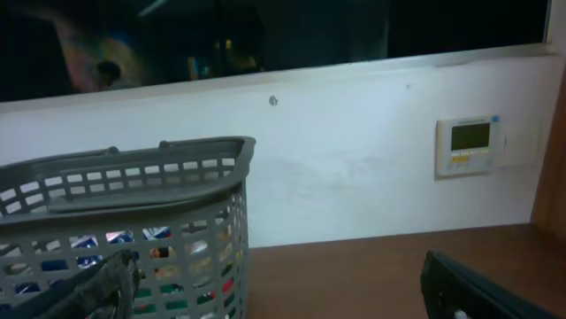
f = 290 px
1. If the gripper moves 30 cm in the direction it points, is it still short of the basket at x=152, y=202, or not? Return a boolean.
false
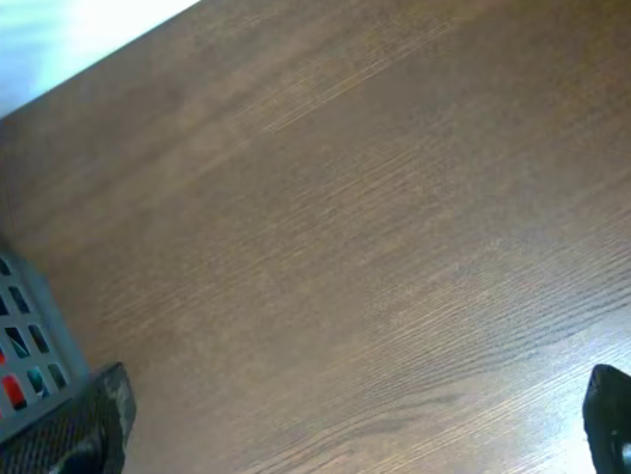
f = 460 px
2. If the gripper moves 10 cm in the direction it points, is it still short of the basket at x=0, y=369, or not? Return a boolean.
true
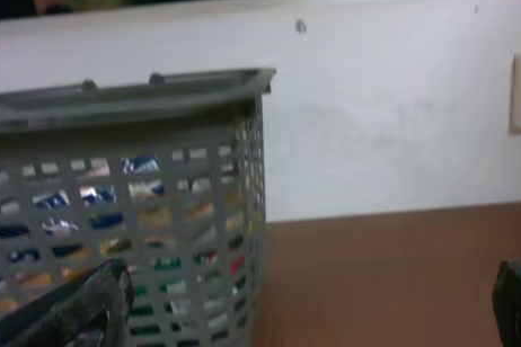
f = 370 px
3. If the gripper moves 7 cm in the direction it points, is it still short of the basket at x=112, y=172, or not? Return a boolean.
true
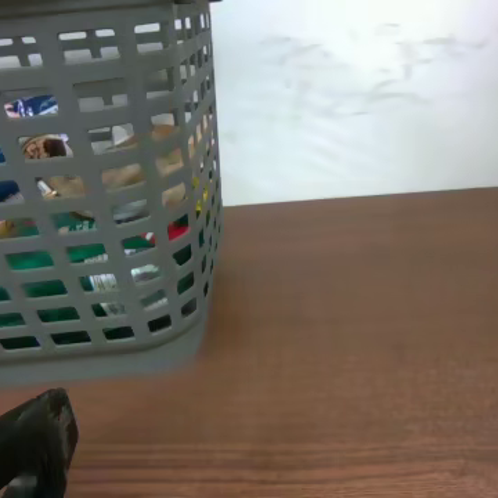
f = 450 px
4. If the gripper moves 20 cm in the direction it points, is it still short of the basket at x=42, y=192, or not? Return a boolean.
false
